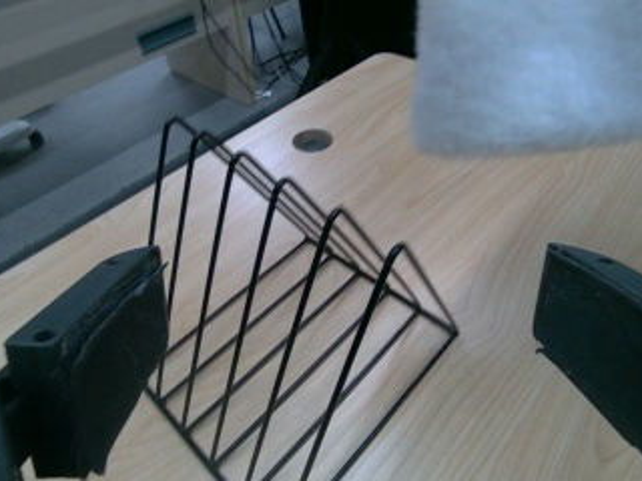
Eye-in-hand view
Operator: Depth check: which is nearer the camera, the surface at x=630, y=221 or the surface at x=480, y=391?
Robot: The surface at x=480, y=391.
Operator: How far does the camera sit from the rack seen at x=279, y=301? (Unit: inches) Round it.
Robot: ~14 inches.
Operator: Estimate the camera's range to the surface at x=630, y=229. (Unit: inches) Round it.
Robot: ~16 inches.
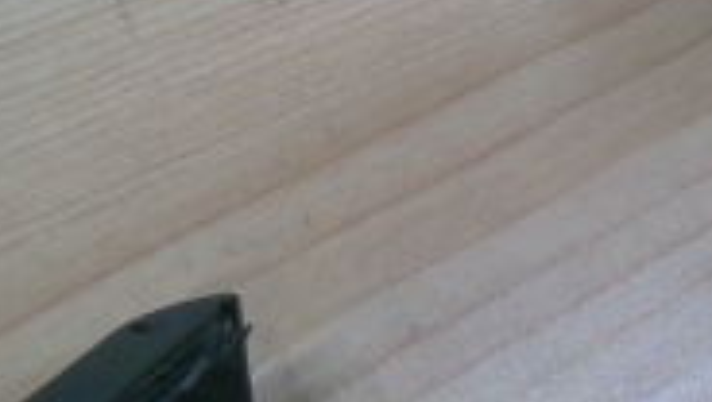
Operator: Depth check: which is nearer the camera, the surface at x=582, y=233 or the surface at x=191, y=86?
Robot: The surface at x=582, y=233.
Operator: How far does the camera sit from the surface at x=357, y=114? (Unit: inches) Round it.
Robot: ~5 inches.
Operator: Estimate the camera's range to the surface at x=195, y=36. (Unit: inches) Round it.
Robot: ~6 inches.
